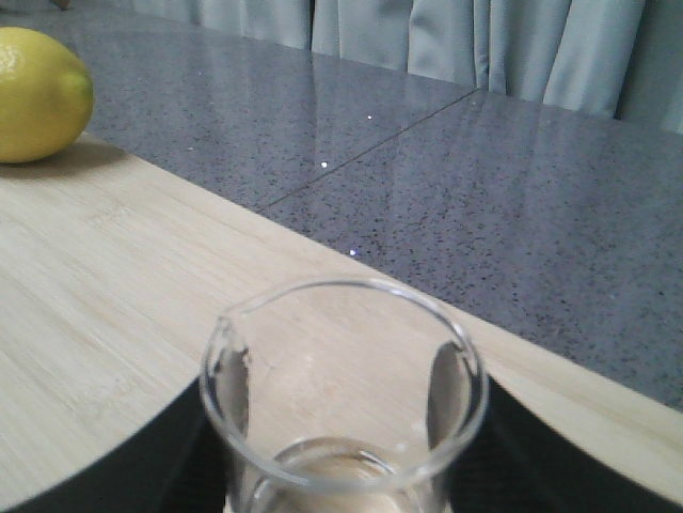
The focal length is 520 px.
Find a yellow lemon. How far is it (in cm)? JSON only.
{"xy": [37, 94], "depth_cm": 24.7}
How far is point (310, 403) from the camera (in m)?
0.128
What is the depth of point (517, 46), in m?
0.468
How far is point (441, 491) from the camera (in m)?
0.087
